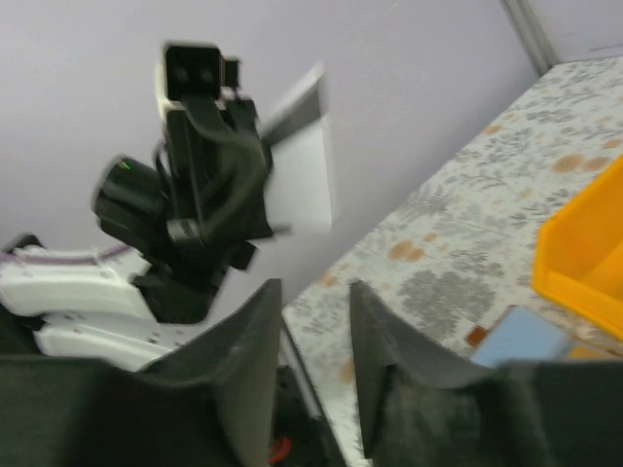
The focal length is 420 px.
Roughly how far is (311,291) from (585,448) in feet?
2.456

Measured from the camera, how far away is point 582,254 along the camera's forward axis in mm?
409

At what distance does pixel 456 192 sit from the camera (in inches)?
27.32

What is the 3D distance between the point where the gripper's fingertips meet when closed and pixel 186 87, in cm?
22.4

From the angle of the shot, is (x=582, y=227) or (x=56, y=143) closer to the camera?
(x=582, y=227)

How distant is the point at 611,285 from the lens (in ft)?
1.290

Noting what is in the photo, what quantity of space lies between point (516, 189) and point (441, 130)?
0.272 meters

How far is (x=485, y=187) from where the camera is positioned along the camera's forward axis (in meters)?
0.653

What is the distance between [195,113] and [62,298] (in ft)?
0.889

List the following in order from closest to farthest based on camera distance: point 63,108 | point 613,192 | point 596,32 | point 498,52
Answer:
1. point 613,192
2. point 63,108
3. point 596,32
4. point 498,52

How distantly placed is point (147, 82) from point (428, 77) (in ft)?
1.640

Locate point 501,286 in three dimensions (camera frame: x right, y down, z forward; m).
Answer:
(0.221, 0.062, 0.483)

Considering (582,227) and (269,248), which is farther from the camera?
(269,248)

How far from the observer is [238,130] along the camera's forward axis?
24.5 cm

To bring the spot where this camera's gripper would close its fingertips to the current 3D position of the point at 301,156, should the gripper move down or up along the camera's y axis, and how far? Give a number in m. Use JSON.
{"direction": "up", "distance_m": 0.052}

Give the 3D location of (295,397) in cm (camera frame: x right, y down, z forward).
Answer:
(-2.1, 21.8, 55.7)

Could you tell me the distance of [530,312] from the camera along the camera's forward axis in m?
0.406

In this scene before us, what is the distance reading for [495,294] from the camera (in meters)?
0.481

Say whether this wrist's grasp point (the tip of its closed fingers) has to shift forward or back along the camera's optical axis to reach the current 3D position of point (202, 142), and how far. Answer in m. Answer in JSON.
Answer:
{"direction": "forward", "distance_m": 0.125}

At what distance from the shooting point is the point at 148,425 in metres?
0.040

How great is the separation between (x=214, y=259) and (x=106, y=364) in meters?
0.332

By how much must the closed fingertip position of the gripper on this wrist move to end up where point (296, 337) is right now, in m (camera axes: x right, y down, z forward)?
(-0.026, 0.151, 0.545)

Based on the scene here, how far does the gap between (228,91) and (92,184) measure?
470 mm

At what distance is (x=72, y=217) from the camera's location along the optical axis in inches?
27.58

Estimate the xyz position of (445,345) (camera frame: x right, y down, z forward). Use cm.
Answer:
(15.3, 12.8, 47.5)

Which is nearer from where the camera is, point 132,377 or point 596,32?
point 132,377

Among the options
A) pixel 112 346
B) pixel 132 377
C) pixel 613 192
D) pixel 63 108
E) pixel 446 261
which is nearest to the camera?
pixel 132 377
